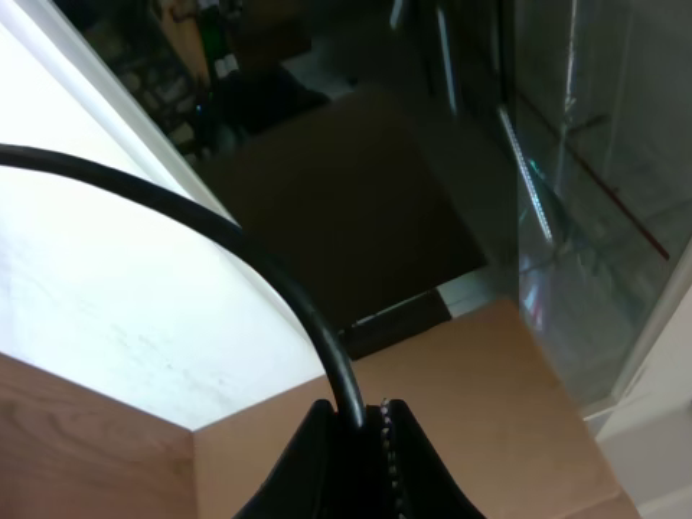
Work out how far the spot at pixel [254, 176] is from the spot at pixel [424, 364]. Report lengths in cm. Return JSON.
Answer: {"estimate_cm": 82.2}
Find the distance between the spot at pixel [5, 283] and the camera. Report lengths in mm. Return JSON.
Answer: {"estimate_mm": 585}
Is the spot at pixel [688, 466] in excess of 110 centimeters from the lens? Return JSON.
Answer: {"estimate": true}
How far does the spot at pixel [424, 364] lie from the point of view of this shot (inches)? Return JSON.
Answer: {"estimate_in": 38.0}
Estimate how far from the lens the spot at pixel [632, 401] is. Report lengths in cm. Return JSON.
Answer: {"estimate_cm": 228.9}
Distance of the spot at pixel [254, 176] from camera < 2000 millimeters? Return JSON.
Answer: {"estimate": true}
